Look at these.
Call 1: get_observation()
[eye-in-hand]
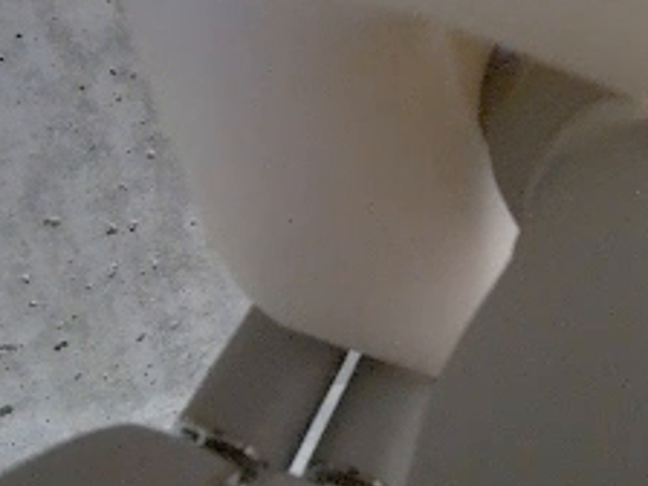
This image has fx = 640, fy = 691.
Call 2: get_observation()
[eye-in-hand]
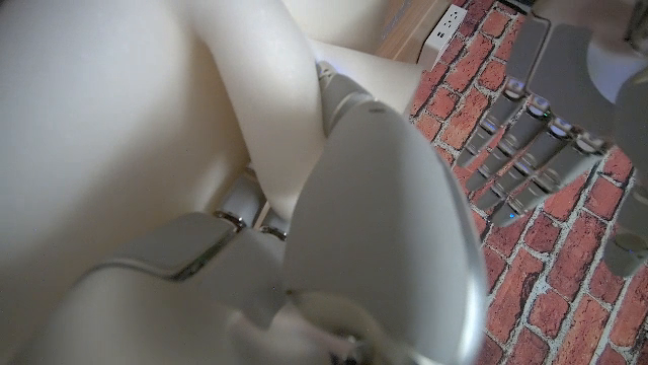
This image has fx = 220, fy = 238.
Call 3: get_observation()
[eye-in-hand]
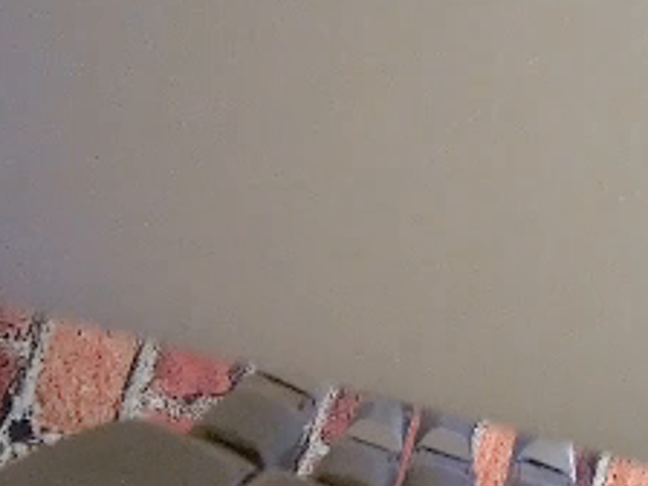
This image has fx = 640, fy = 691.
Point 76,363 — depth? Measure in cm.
53.7 centimetres

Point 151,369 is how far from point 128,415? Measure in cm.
3.6 centimetres

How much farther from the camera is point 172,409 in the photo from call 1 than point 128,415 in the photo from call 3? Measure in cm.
12.3 centimetres

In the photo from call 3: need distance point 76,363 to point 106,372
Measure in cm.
1.9 centimetres

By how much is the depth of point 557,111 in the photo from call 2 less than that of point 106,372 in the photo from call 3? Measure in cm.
37.6 centimetres

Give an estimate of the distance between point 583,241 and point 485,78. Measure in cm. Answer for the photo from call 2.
42.7 centimetres

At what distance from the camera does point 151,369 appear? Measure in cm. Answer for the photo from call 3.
54.1 centimetres

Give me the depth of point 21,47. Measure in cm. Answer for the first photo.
46.9 centimetres

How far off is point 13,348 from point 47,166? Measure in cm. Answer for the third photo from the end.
12.7 centimetres

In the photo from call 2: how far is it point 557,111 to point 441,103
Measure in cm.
49.7 centimetres

